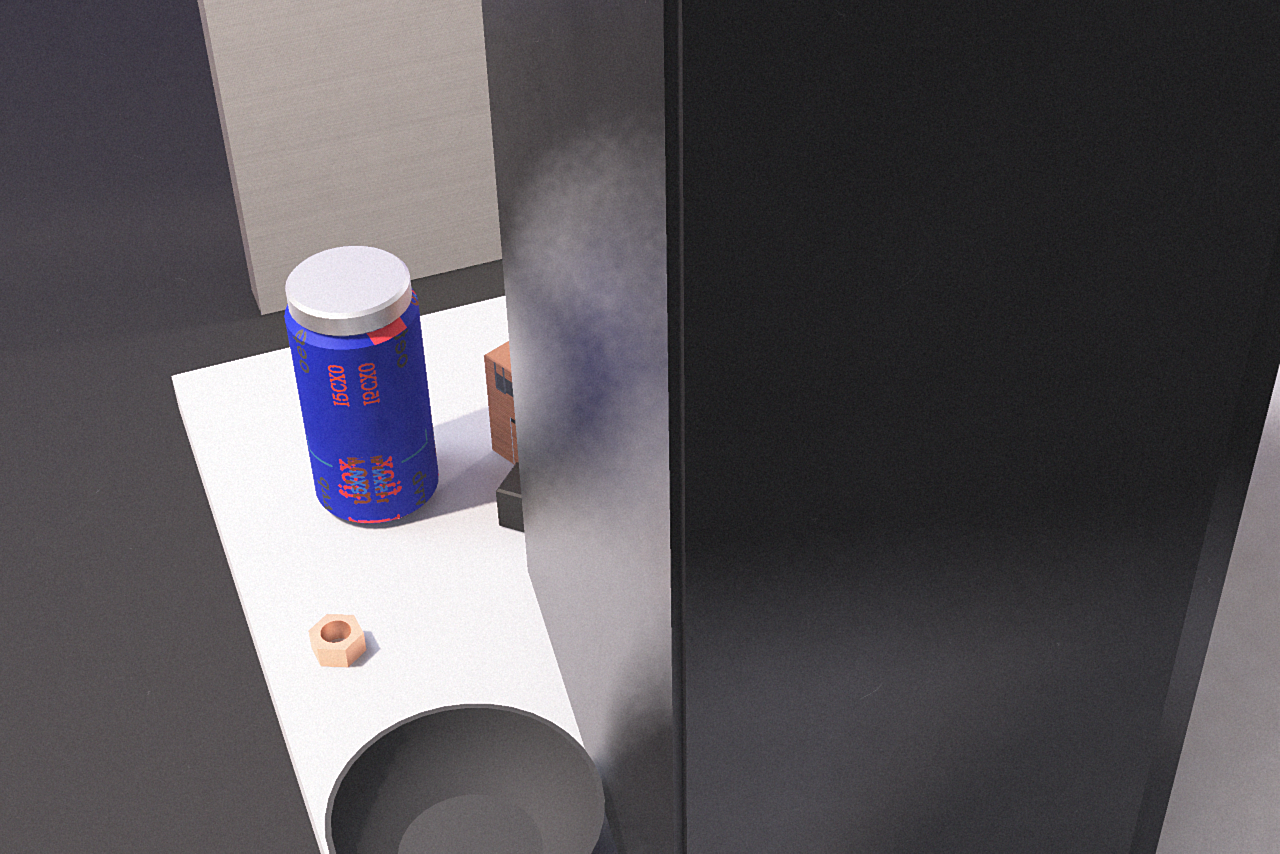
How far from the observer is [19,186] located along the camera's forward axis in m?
2.849

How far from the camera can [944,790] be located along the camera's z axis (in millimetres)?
734

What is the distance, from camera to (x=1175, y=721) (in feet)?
2.462

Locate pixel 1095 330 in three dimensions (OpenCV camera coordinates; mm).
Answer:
(147, -31, 600)

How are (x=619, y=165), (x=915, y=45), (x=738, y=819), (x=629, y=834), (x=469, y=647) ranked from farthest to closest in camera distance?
1. (x=469, y=647)
2. (x=629, y=834)
3. (x=738, y=819)
4. (x=619, y=165)
5. (x=915, y=45)

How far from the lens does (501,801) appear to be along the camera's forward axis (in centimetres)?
89.9

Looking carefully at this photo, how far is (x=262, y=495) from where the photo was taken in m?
1.081

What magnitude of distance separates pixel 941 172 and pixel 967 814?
312 mm

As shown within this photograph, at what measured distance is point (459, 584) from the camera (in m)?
1.021

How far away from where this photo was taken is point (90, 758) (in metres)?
1.969

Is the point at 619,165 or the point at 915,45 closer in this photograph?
the point at 915,45

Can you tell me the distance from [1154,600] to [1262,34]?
0.235 metres

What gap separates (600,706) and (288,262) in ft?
5.863

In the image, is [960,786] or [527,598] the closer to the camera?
[960,786]

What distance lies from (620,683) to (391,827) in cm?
17.4

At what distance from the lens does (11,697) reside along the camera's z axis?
203.8 cm

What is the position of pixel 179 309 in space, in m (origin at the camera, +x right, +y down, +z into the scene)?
(-0.644, -0.164, 2.592)
